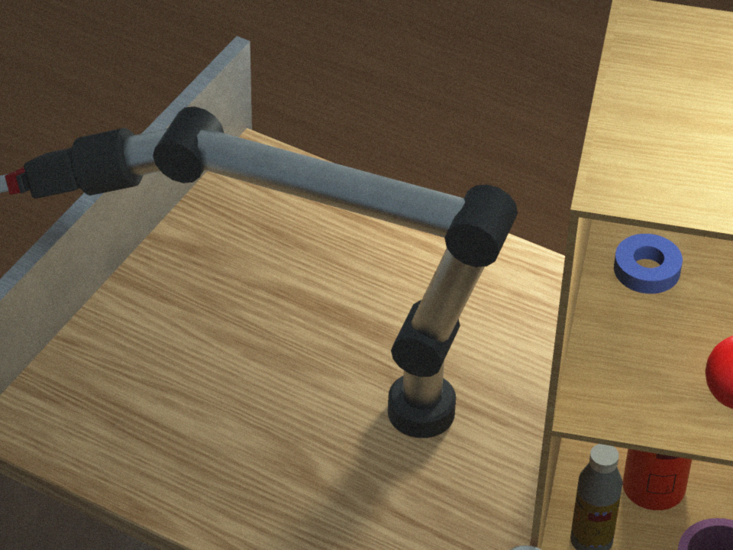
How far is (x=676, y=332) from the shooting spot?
221.8 cm

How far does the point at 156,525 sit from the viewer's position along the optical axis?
2.412 metres

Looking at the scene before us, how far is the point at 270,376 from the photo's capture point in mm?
2570

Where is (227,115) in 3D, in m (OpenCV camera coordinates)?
(-0.177, -0.204, 2.809)

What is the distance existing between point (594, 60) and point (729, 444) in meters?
1.944

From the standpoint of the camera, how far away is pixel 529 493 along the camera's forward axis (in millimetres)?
2455

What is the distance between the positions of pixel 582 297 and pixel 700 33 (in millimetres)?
315

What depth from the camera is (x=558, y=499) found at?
96.04 inches

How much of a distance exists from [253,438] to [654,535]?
1.530ft

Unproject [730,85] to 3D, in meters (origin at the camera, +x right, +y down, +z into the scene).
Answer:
(0.338, -0.176, 2.037)

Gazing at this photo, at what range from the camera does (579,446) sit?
2.494 m

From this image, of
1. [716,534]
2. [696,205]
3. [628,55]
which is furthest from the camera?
[716,534]

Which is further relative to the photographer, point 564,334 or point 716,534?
point 716,534

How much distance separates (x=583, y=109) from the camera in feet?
12.740

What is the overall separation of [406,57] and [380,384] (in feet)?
4.931

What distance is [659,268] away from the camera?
88.78 inches

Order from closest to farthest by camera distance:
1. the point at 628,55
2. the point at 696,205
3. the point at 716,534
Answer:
the point at 696,205, the point at 628,55, the point at 716,534

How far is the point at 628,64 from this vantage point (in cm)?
205.4

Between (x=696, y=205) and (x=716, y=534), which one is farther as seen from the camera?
(x=716, y=534)

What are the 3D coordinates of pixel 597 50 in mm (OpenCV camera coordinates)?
(421, -408, 3998)

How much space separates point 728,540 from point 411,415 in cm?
38.0

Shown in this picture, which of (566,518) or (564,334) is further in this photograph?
(566,518)

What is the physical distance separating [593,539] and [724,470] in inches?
8.01
